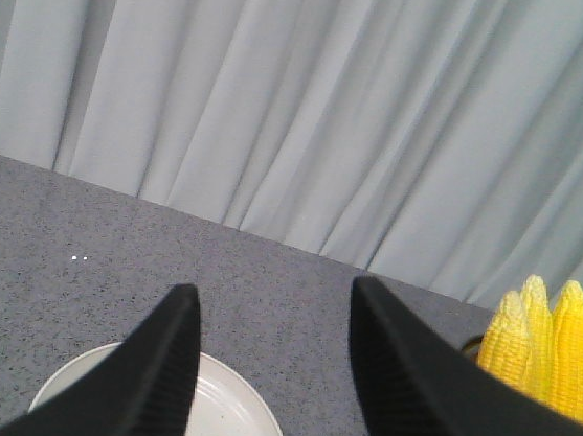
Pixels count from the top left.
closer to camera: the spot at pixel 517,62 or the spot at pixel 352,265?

spot at pixel 517,62

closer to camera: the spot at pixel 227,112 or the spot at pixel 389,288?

spot at pixel 227,112

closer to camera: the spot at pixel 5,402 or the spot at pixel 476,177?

spot at pixel 5,402

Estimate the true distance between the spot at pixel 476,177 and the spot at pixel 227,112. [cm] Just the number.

37.1

